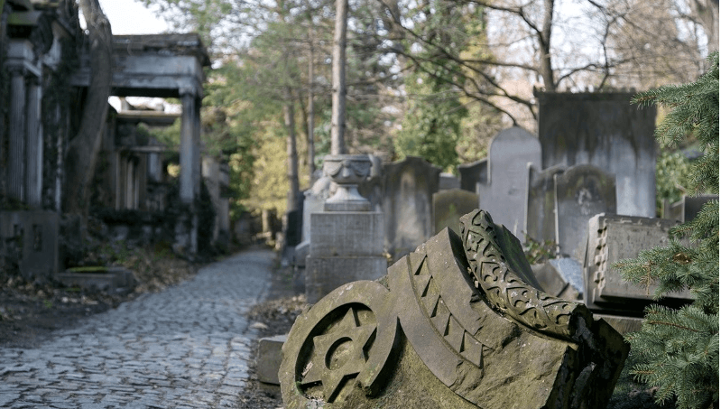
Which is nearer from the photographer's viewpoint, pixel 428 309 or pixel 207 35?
pixel 428 309

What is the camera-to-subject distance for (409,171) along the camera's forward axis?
12.8 meters

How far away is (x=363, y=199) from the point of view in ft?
31.8

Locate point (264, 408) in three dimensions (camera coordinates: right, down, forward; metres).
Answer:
(-0.61, 1.30, 5.47)

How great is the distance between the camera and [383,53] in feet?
61.0

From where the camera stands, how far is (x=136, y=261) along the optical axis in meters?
16.4

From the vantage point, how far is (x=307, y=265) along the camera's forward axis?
934 centimetres

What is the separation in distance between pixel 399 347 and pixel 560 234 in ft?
21.6

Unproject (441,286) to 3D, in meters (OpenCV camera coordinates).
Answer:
(0.37, 0.38, 3.93)

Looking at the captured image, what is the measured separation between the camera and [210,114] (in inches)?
1464

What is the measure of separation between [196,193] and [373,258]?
15.6m

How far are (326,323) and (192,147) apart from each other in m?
20.1

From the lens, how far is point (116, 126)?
27469 millimetres

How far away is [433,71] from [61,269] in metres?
10.4

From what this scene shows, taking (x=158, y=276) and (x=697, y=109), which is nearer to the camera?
(x=697, y=109)

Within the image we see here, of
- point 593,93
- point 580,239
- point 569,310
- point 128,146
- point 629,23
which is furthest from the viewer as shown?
point 128,146

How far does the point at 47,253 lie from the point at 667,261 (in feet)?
34.8

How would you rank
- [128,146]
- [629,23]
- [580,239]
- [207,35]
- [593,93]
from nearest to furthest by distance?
[580,239], [593,93], [629,23], [207,35], [128,146]

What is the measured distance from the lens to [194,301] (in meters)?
12.1

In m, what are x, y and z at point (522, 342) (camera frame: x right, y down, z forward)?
(0.68, 0.58, 3.61)

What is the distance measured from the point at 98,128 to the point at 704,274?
15785 millimetres

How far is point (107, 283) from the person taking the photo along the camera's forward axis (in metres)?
12.7

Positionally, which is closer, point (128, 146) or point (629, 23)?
point (629, 23)
